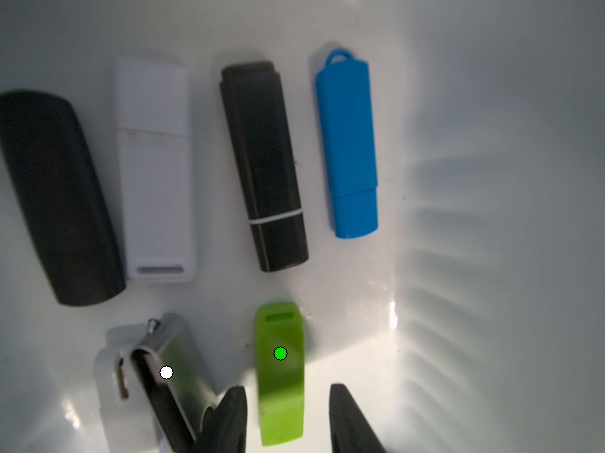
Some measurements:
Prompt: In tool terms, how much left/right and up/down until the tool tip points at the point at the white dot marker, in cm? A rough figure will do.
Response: 4 to the left; 2 up

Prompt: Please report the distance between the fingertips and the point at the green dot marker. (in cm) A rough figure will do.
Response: 1

